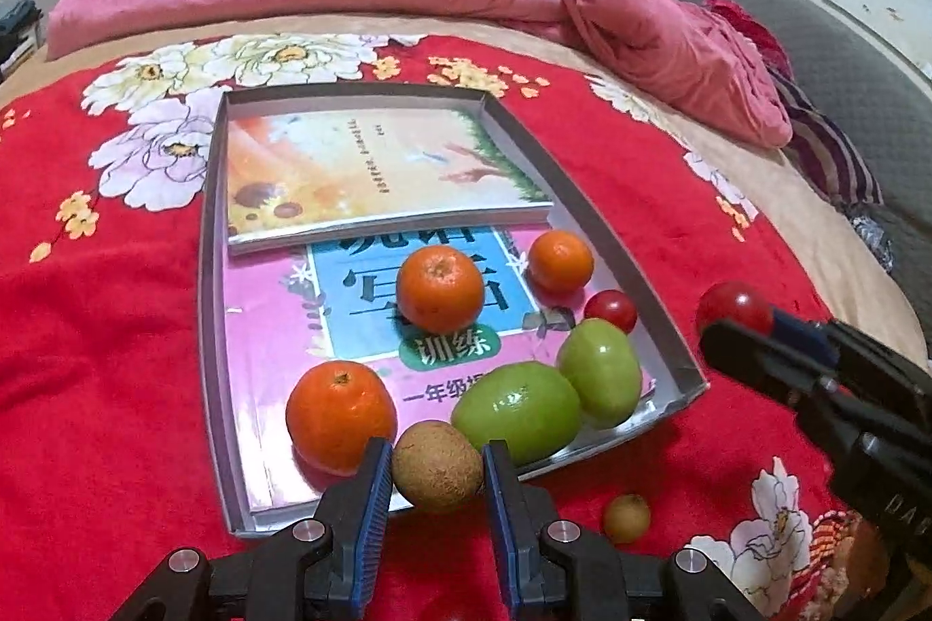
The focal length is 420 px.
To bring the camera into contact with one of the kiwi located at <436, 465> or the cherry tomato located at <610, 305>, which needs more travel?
the cherry tomato
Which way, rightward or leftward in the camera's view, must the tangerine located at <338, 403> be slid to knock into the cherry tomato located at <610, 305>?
rightward
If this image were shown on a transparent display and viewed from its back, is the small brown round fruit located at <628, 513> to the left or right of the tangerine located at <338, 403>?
left
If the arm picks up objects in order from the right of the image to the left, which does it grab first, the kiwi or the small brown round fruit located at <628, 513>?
the small brown round fruit
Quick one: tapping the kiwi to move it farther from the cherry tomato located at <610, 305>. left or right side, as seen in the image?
right
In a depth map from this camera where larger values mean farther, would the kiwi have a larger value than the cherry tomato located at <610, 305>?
no
